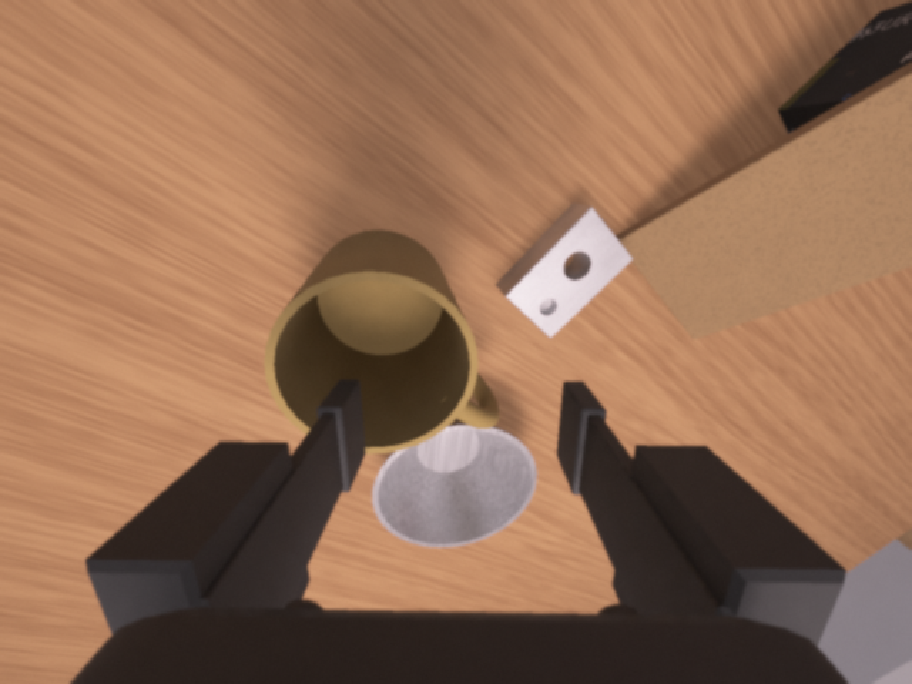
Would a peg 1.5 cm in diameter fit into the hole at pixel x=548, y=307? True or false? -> false
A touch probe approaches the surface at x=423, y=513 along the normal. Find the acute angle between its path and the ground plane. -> around 33 degrees
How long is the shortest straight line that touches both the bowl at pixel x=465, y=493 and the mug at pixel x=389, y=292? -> around 1.3 cm
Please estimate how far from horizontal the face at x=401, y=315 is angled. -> around 0 degrees
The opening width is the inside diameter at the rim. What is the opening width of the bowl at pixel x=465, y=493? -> around 9.6 cm
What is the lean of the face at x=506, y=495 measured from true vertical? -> around 31 degrees
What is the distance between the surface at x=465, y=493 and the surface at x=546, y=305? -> around 14.7 cm
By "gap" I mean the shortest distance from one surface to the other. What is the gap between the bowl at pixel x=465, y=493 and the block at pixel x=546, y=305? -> around 6.0 cm
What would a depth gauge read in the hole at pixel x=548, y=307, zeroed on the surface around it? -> around 0.8 cm
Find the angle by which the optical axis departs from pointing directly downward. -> around 27 degrees
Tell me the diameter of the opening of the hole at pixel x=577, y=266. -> around 1.6 cm
